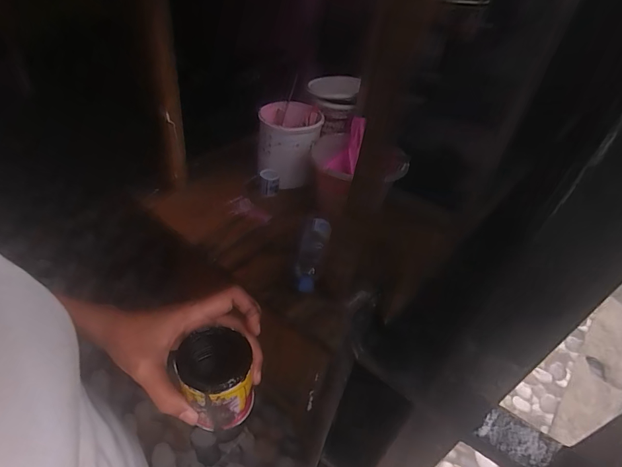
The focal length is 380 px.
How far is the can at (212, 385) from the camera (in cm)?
30.0
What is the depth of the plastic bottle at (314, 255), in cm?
89.0
